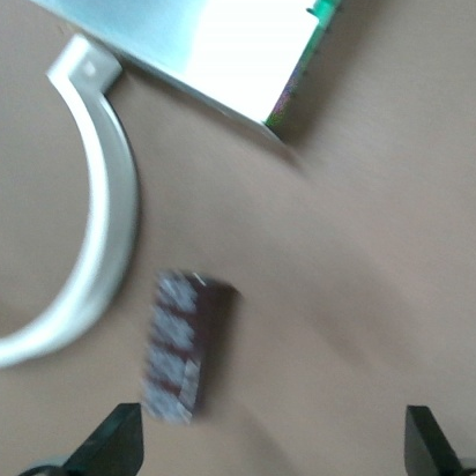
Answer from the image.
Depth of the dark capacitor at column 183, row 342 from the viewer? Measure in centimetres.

19 centimetres

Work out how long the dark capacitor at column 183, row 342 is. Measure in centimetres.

6 centimetres

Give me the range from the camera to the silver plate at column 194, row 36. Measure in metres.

0.18 metres

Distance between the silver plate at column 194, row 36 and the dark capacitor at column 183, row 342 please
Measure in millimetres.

125 millimetres

